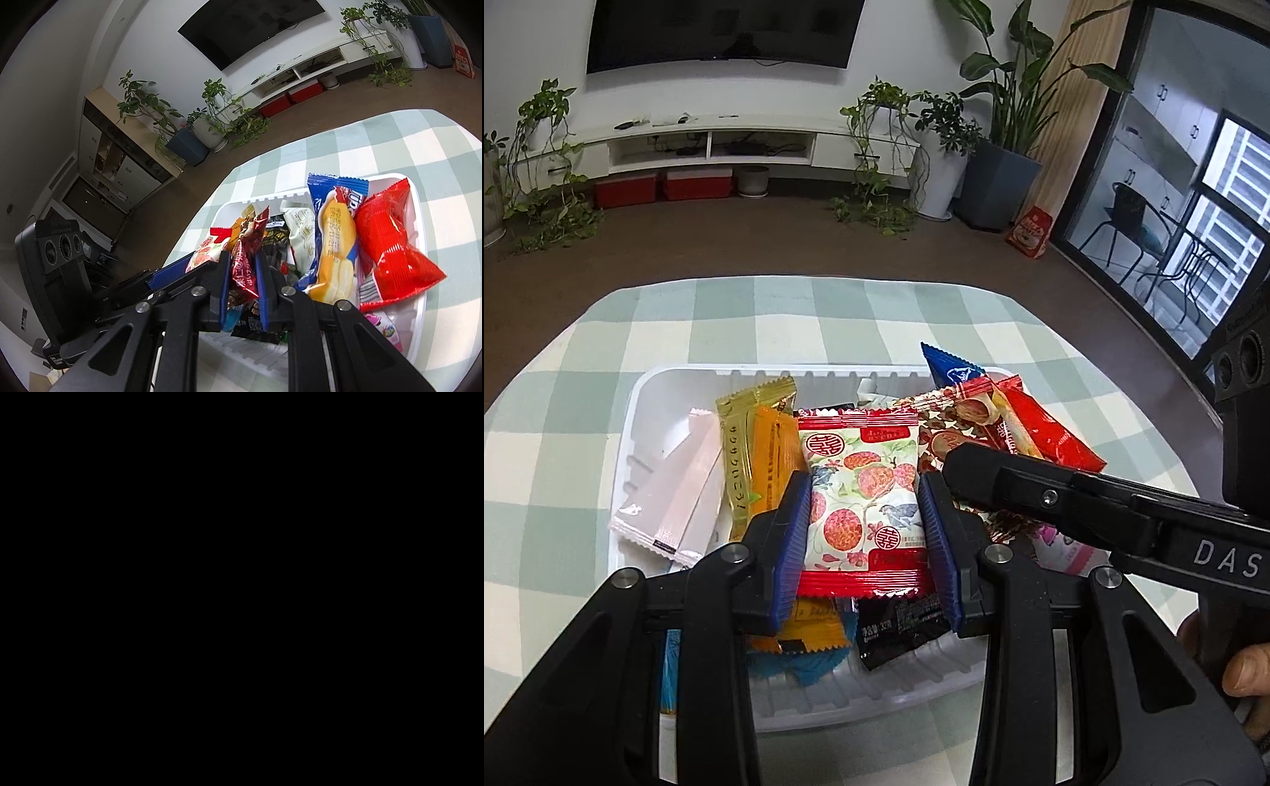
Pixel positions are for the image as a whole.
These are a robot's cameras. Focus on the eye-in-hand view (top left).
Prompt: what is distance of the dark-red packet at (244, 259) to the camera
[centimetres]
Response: About 10.4 cm from the camera.

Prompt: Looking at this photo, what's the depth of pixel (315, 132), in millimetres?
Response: 1168 mm or so.

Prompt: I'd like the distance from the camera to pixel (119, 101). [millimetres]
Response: 2168 mm, roughly.

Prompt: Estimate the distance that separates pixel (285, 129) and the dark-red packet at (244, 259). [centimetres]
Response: roughly 158.0 cm

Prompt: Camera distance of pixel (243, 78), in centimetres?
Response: It's roughly 168.1 cm from the lens.

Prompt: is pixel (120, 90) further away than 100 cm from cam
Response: Yep

